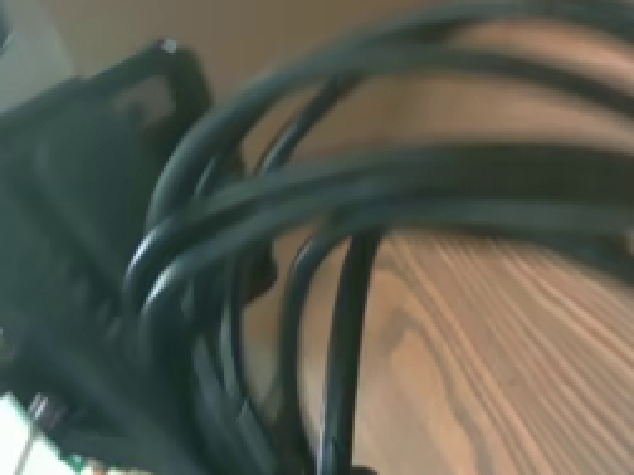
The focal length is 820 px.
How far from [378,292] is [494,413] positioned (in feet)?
0.934

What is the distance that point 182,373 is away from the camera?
0.123m

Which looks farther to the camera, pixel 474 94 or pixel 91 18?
pixel 91 18

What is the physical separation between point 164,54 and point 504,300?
393 mm

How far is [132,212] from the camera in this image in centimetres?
15.9

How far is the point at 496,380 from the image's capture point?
20.16 inches

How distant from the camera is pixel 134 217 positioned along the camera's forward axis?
0.158 m

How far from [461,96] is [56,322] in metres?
0.652

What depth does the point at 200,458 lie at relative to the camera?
125 millimetres

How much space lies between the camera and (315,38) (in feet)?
3.035

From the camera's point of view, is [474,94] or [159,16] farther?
[159,16]

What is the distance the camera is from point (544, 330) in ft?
1.580

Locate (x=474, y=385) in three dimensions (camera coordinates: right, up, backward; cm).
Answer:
(10.3, -9.7, -53.8)

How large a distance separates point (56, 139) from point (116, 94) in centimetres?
2.5

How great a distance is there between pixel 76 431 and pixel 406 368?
501mm

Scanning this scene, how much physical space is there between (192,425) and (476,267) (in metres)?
0.491

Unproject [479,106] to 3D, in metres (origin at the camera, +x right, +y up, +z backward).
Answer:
(0.141, 0.114, -0.702)

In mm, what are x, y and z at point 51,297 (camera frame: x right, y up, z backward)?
(-46, -11, -144)

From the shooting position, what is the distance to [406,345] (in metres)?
0.666

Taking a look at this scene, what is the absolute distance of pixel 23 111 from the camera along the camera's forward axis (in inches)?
6.60
